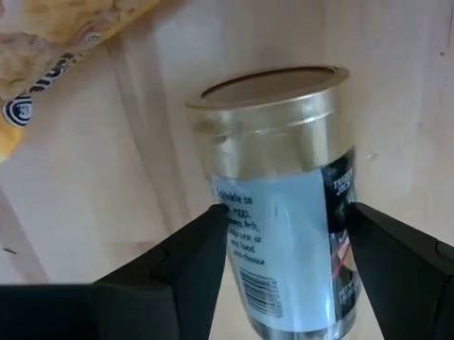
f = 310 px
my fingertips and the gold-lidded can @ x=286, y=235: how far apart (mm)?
approximately 9mm

